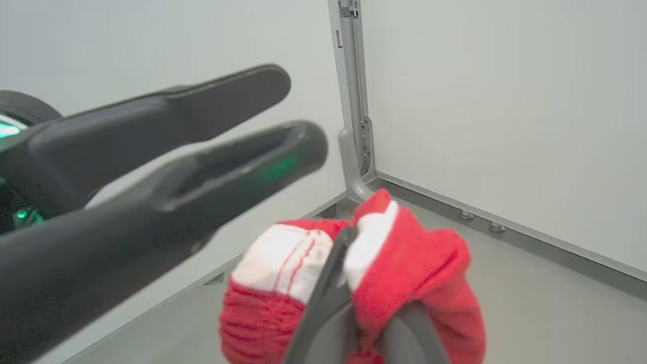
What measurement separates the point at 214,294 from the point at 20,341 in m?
0.851

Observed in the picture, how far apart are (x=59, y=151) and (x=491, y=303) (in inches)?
31.18

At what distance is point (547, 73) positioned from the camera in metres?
0.652

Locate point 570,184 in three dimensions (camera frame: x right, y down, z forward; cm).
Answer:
(46.7, 0.4, 69.5)

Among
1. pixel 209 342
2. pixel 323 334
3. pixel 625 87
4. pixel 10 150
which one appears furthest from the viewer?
pixel 209 342

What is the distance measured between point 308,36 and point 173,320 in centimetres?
66.3

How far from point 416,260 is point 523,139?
751 millimetres

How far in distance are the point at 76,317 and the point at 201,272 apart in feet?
2.559

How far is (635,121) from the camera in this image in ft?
1.900

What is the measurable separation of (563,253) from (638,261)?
0.179 meters

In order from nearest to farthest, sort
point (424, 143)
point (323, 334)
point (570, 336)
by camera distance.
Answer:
point (323, 334)
point (570, 336)
point (424, 143)

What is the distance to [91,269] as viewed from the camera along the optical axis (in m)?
0.082

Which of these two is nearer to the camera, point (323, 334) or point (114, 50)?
point (323, 334)

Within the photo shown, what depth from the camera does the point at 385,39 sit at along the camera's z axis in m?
0.886

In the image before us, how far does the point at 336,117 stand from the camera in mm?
921

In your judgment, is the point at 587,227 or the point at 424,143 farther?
the point at 424,143

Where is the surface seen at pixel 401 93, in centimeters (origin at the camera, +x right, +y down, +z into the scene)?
(18.5, -20.8, 91.7)

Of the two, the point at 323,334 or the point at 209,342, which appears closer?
the point at 323,334

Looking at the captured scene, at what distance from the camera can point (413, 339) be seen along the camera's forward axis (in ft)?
0.225

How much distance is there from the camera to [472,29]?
724 millimetres

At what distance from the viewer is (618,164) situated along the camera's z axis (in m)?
0.620

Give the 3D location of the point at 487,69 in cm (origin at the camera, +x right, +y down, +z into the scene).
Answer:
(31.5, -21.5, 73.4)

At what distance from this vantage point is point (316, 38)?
32.00 inches
